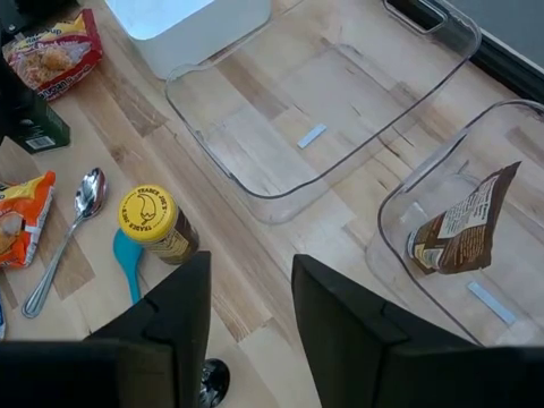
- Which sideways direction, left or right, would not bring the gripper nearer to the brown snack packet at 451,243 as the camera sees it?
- left
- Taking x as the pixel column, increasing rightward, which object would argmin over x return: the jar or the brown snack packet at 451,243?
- the jar
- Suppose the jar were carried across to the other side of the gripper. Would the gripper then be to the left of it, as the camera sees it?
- yes
